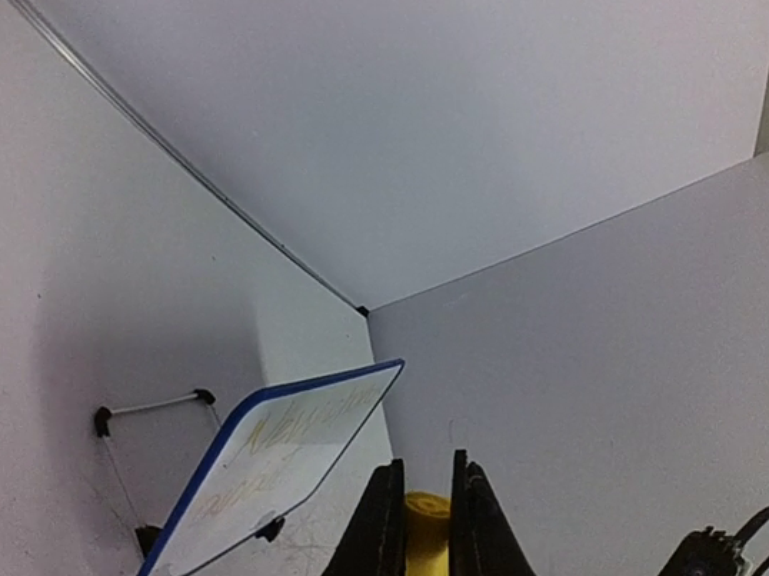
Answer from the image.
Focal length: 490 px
the blue-framed whiteboard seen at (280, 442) distance along gripper axis = 15 centimetres
the blue-framed whiteboard horizontal side vs hand = Left
